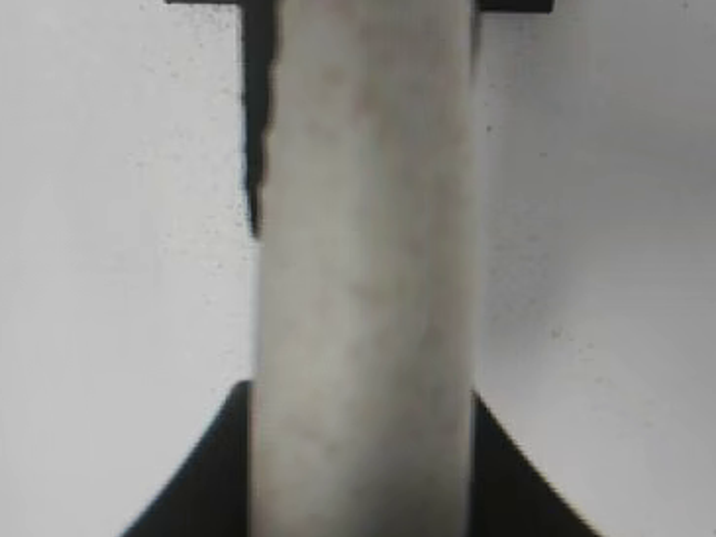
Query: Depth of point (630,124) from the viewer? (Unit: centimeters) Leave out the unit.
Result: 21.3
Query: How far away from the viewer does point (30,471) sit? (Unit: centimeters) Leave out the unit.
Result: 26.1
Query: What's the depth to point (452,455)? (Unit: centimeters) Leave out the unit.
Result: 7.6
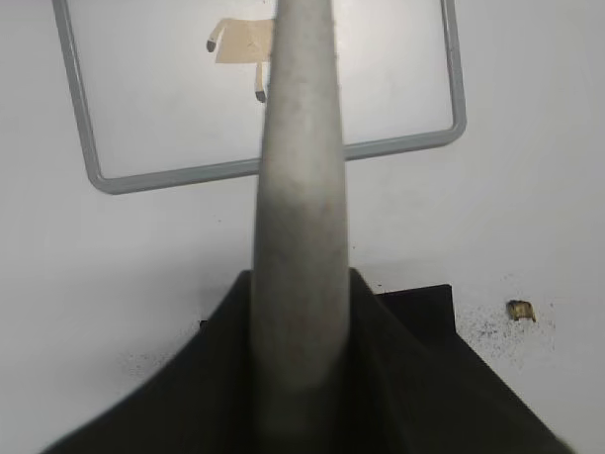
Query: Depth of point (554,10) from the viewer? (Unit: centimeters) Leave out the unit.
Result: 28.4
Query: How far away from the viewer does point (222,103) sit? (Unit: centimeters) Leave out the unit.
Result: 28.2
Query: What's the depth to point (410,325)? (Unit: centimeters) Leave out the unit.
Result: 31.0
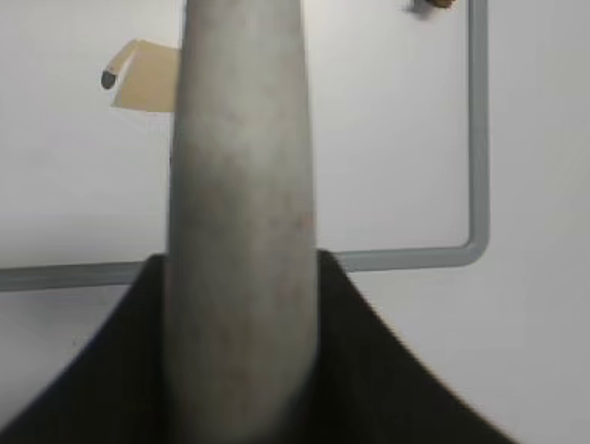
Query: Depth of point (343,362) from the viewer? (Unit: centimeters) Leave out the unit.
Result: 8.8
Query: How far away from the viewer does point (366,323) sit? (Unit: centimeters) Leave out the unit.
Result: 9.7
Query: What's the depth to point (256,264)? (Unit: centimeters) Leave out the unit.
Result: 8.2
